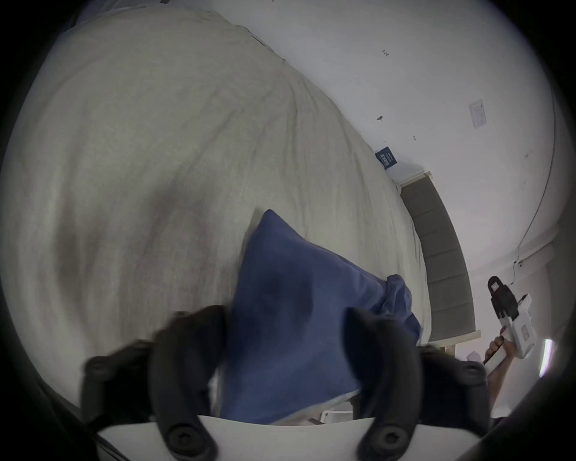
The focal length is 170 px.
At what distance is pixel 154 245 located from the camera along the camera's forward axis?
0.266ft

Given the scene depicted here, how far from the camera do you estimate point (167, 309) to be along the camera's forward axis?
7.5 cm

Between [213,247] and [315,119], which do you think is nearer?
[213,247]

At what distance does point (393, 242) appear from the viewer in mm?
466

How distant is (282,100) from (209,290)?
322mm

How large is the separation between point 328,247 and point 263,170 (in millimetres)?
116

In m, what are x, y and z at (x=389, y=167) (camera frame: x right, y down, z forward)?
(0.798, -0.501, 1.132)

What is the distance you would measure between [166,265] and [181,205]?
1.63 inches

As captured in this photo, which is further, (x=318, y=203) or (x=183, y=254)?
(x=318, y=203)

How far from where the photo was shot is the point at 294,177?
0.651 feet

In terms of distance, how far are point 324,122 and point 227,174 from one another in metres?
0.373

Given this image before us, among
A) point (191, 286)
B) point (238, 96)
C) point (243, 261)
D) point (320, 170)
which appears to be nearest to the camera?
point (191, 286)

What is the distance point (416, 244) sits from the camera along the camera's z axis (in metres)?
0.803

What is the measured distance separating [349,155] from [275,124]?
10.98 inches

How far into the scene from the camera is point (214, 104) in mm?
144

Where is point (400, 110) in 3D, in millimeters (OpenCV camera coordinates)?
(707, -763, 746)

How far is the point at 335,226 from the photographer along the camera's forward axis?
0.761ft

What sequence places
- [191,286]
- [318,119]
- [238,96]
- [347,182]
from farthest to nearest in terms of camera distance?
[318,119] → [347,182] → [238,96] → [191,286]

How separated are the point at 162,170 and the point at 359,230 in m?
0.299

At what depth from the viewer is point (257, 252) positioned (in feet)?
0.419

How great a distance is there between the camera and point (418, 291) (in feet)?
2.025

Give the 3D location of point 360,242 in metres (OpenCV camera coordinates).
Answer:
(0.125, 0.020, 0.280)
